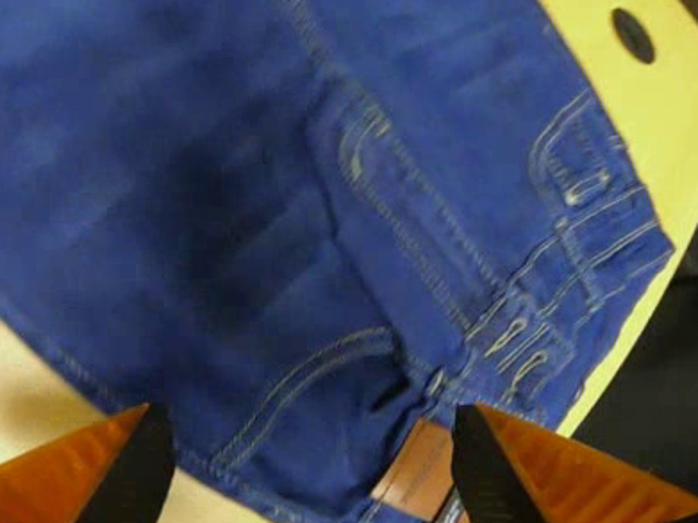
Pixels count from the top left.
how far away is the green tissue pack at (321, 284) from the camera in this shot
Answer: The camera can't see the green tissue pack from here.
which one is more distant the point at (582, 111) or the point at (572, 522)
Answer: The farther one is the point at (582, 111).
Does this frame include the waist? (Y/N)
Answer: Y
